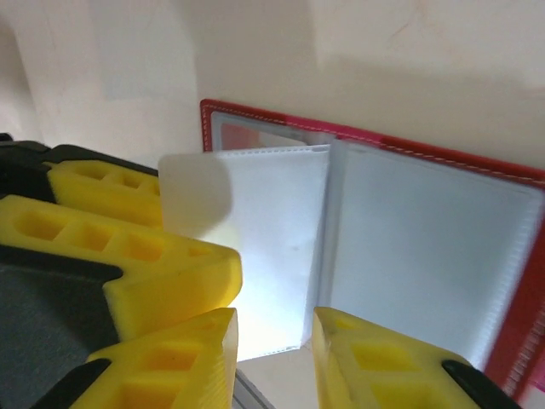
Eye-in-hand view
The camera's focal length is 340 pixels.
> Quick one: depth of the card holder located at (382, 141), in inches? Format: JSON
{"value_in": 4.2}
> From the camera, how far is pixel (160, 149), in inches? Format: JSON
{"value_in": 9.2}
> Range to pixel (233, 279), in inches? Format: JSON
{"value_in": 3.7}
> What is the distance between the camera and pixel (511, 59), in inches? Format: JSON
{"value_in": 3.1}
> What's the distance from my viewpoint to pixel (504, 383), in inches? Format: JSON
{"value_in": 3.8}
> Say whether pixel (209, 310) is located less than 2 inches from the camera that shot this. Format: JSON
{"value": false}
